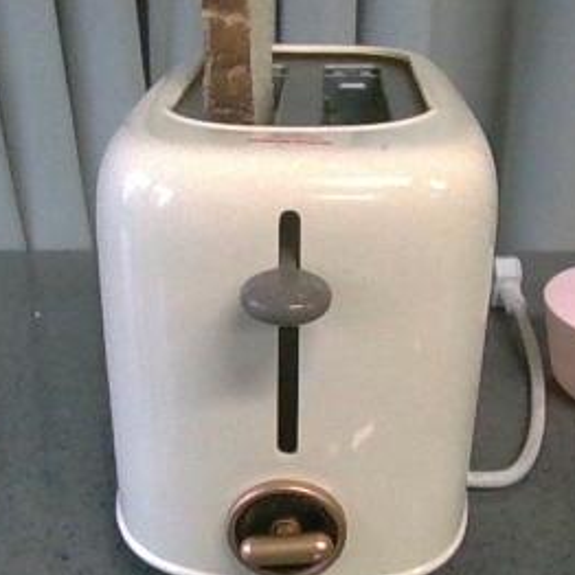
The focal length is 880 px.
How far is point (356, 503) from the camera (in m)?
0.284
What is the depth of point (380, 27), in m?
0.552
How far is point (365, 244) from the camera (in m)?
0.247
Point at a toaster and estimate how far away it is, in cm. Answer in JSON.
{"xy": [295, 266], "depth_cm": 24.6}
